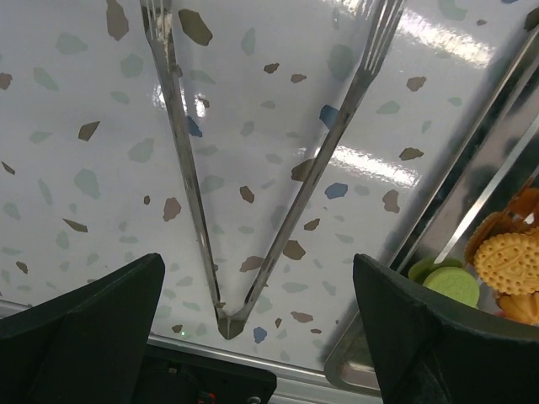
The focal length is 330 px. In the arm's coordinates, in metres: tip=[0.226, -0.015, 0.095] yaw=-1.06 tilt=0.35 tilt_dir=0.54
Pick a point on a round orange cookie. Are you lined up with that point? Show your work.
Round orange cookie: pixel (506, 260)
Spot straight below the gripper: (263, 182)
Gap right in the picture ≈ 0.175 m
Gap up in the picture ≈ -0.053 m
Picture right, in the arm's axes = (cos(yaw), sin(yaw)) = (cos(-1.06), sin(-1.06)) = (0.489, -0.872)
Picture up, in the arm's axes = (-sin(yaw), cos(yaw)) = (0.872, 0.489)
Move = gap right × picture right + gap up × picture up = 0.175 × (0.489, -0.872) + (-0.053) × (0.872, 0.489) = (0.039, -0.179) m
Target = tip + move = (0.226, -0.015) + (0.039, -0.179) = (0.265, -0.194) m
Length of the move = √(0.039² + (-0.179)²) = 0.183 m
Lined up (within 0.02 m)? 0.183 ≥ 0.02, so no
